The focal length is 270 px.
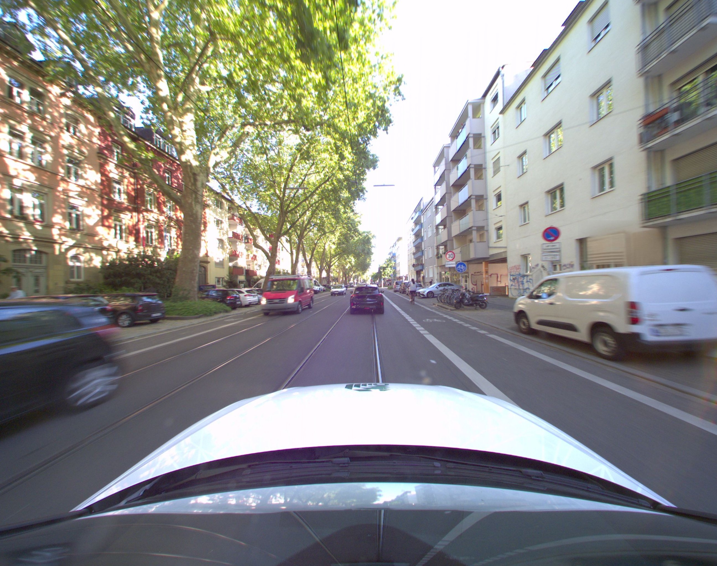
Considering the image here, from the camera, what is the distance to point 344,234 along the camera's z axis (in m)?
44.6

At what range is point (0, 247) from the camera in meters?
15.1

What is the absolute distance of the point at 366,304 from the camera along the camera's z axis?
41.1 feet

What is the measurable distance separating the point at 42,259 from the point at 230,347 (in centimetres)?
2049

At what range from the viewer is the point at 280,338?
7502 mm

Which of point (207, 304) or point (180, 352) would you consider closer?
point (180, 352)

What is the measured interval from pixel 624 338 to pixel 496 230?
19.9 metres

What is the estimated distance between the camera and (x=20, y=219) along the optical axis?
51.9 ft

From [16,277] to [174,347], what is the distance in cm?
1585

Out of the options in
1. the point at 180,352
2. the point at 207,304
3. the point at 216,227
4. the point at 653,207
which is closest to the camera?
the point at 180,352

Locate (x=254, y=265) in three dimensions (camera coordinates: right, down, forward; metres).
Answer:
(-20.28, -3.01, 50.11)

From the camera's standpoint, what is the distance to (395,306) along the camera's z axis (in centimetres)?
1794

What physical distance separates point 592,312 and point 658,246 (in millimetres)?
7895

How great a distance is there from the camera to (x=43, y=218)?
57.5ft

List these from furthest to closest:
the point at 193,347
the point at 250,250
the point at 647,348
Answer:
the point at 250,250 > the point at 193,347 > the point at 647,348

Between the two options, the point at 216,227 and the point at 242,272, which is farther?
the point at 242,272

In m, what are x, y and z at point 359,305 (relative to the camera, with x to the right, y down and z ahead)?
(-0.20, 1.11, 12.65)

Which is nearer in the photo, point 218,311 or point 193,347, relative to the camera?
point 193,347

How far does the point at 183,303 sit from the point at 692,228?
2166 centimetres

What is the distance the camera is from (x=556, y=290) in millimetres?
6653

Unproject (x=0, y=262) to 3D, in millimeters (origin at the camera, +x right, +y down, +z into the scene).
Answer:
(-20291, -1032, 14987)

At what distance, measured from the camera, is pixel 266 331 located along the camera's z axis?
885cm

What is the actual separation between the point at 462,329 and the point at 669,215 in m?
7.81
